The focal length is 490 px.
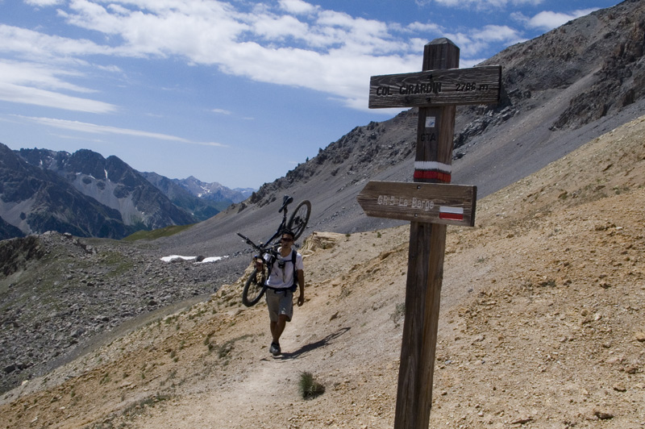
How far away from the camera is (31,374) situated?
26.5 m

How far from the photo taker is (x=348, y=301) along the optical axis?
39.4 ft

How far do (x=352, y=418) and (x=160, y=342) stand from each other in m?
10.8

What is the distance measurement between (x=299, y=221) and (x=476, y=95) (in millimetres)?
11844

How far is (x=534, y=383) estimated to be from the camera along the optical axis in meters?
5.61

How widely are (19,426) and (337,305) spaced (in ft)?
28.7

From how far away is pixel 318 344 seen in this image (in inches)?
389

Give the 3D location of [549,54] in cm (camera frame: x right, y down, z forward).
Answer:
(3202, -2258, 6862)

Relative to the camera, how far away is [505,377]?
5.88 m

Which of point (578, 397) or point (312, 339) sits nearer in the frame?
point (578, 397)

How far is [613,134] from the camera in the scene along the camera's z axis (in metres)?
23.8

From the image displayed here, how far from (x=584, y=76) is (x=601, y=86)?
54.6 ft

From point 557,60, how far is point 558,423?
237 feet

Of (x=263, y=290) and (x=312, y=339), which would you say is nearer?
(x=312, y=339)

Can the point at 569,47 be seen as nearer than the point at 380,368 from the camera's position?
No

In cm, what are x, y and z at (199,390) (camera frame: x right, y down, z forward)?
(-227, 325, 897)

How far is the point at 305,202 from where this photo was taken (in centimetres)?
1545

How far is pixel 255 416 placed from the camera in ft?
22.9

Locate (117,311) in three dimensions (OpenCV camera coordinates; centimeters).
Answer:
(-1474, 698, 3494)

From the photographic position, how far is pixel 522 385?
5648 millimetres

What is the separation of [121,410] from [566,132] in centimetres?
4624

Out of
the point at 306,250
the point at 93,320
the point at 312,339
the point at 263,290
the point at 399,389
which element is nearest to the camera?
the point at 399,389

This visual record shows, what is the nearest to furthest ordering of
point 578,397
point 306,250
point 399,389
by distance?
point 399,389, point 578,397, point 306,250
